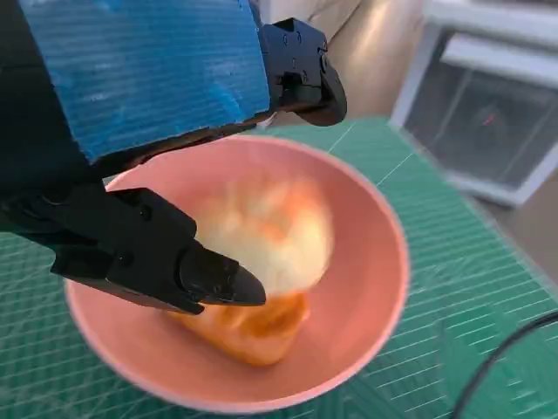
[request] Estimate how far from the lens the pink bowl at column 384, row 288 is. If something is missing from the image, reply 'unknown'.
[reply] 21.2 centimeters
